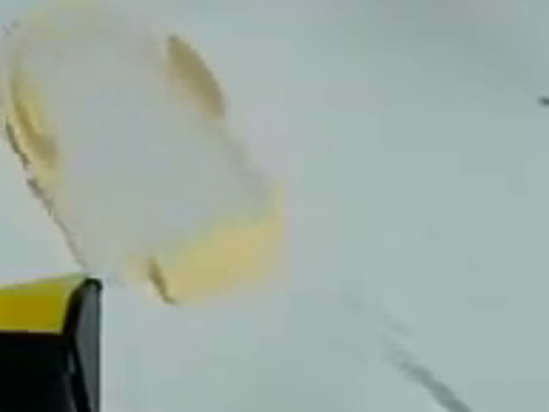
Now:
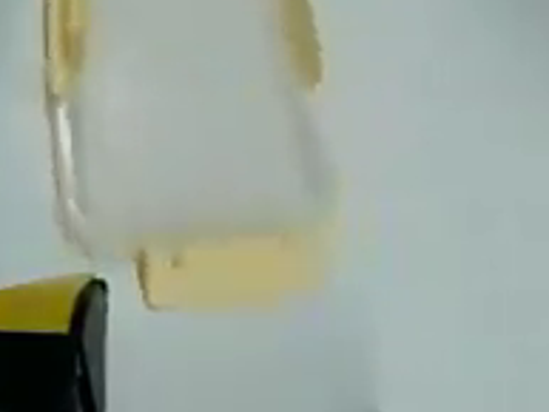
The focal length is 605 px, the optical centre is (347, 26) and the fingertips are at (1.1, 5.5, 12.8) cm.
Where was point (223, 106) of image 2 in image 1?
[165, 153]
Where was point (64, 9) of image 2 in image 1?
[26, 124]
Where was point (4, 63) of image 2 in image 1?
out of view
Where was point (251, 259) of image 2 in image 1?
[230, 247]
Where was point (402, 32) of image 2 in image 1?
[283, 57]
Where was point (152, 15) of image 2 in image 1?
[86, 109]
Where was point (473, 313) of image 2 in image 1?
[432, 244]
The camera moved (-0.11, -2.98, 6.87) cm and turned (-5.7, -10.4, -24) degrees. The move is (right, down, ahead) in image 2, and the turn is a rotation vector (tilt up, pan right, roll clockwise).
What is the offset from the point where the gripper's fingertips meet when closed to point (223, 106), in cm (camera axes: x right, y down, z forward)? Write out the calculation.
Same point in image 1: (165, 153)
Lens distortion: small
Without the rotation = (165, 153) rotated by (5.7, 10.4, 24) degrees = (257, 31)
Parallax in y = 31 − 106 = -75 px
Pixels from centre = 31 − 26 = 5 px
Depth = (focal length × move down − pixels from centre × move ahead) / parallax = (605 × (-2.98) − 5 × 6.87) / (-75) = (-1802.9 − 34.35) / (-75) = -1837.25 / (-75) = 24.5 cm
Right of the camera = (x − centre x) × depth / focal length = (223 − 347) × 24.5 / 605 = -5.0 cm
Down from the camera = (y − centre y) × depth / focal length = (106 − 26) × 24.5 / 605 = 3.2 cm
From the fingertips = (right, down, depth) − fingertips = (-5.0, 3.2, 24.5) − (1.1, 5.5, 12.8) = (-6.1, -2.3, 11.7) cm
Would the fingertips close on that exact spot? no
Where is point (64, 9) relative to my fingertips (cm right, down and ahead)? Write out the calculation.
Same point in image 1: (26, 124)
Lens distortion: too large to triangulate
Depth ≈ 20.7 cm
Right of the camera ≈ -10.5 cm
Down from the camera ≈ -0.6 cm
From the fingertips = (right, down, depth) − fingertips = (-10.5, -0.6, 20.7) − (1.1, 5.5, 12.8) = (-11.6, -6.1, 7.9) cm
Would the fingertips close on that exact spot? no
